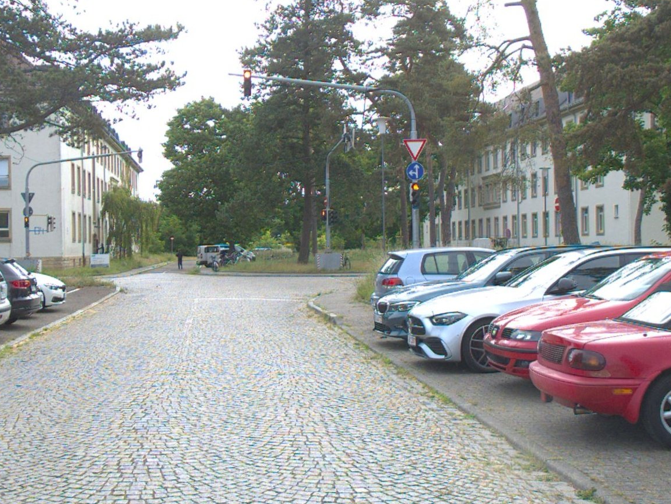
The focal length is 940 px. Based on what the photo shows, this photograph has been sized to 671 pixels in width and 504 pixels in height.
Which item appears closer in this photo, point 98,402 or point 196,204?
point 98,402

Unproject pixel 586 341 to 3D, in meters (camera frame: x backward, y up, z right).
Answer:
(-7.68, -0.68, 2.00)

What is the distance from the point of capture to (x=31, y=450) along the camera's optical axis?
7.02 metres

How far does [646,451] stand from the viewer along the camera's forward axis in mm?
7208

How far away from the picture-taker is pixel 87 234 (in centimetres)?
7530

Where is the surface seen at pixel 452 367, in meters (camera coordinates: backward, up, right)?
(-12.36, -1.43, 1.51)

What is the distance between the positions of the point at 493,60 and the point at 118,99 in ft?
45.5

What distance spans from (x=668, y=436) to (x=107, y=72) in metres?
30.0

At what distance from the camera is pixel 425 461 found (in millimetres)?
6979

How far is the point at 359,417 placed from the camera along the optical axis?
866 centimetres

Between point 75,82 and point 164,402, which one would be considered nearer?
point 164,402

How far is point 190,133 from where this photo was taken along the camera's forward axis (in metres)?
74.5

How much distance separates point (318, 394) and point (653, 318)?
3.50 metres

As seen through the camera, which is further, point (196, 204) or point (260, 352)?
point (196, 204)

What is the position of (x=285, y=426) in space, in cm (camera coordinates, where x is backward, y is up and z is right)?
(-799, -142, -43)

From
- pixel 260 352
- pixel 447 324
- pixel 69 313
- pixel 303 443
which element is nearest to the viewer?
pixel 303 443

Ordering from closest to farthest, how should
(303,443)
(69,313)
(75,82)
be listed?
(303,443)
(69,313)
(75,82)

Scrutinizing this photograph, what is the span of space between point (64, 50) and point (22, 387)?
28.3 metres

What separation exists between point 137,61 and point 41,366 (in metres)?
25.4

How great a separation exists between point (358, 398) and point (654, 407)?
321 centimetres

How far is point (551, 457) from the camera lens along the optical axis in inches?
283

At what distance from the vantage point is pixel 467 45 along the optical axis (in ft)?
119

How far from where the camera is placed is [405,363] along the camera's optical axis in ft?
41.6
